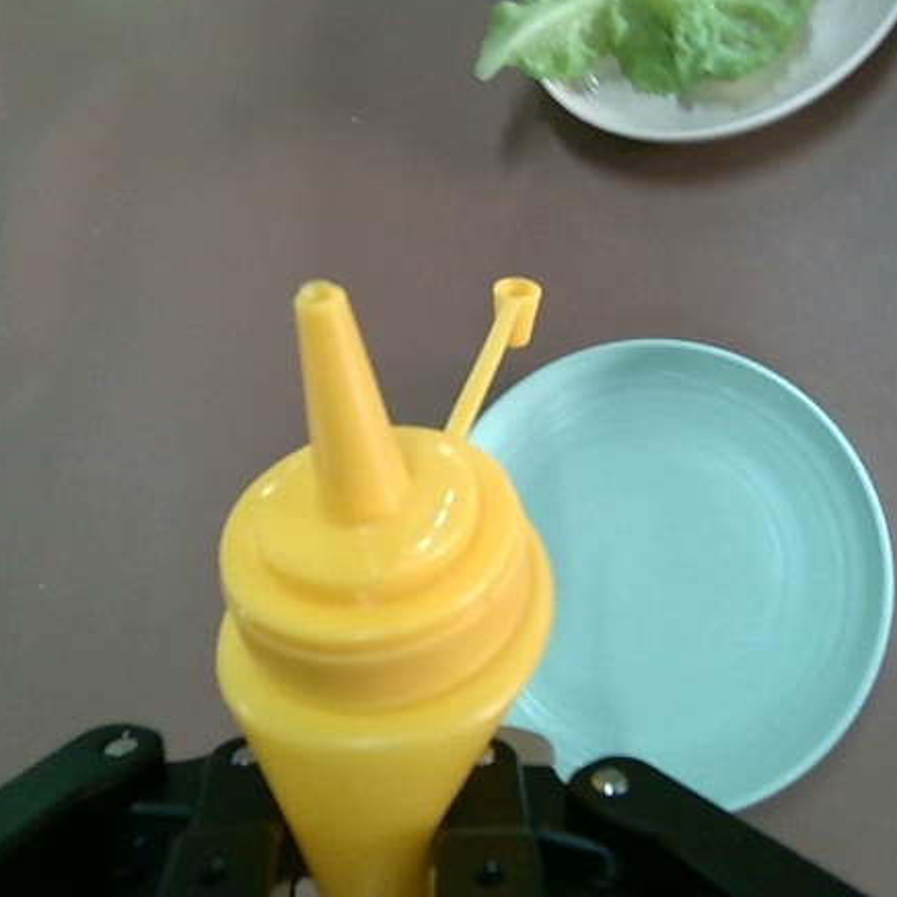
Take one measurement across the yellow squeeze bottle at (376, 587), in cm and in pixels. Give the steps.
Actual size ≈ 4.2 cm
Edges: (225, 587), (550, 587)
Size in the image = 550 − 225 = 325 px
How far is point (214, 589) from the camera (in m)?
0.447
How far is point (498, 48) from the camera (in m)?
0.402
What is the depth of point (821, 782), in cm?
30.8
